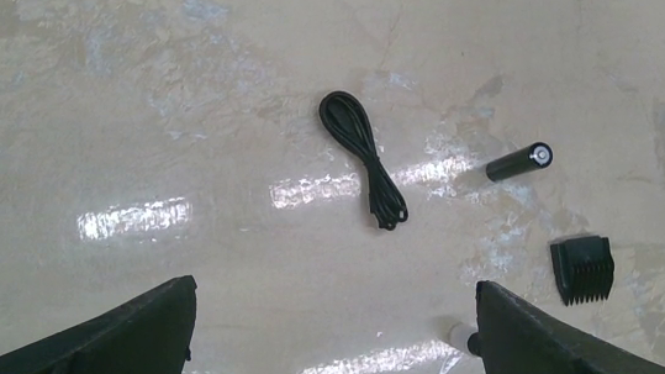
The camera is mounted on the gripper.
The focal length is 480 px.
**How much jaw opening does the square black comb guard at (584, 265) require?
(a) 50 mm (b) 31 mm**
(a)

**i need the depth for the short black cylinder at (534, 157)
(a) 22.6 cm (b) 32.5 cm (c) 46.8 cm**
(b)

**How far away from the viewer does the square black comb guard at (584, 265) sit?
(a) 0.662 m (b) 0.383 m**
(b)

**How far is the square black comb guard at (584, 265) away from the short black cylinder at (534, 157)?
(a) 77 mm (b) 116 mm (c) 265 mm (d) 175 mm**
(b)

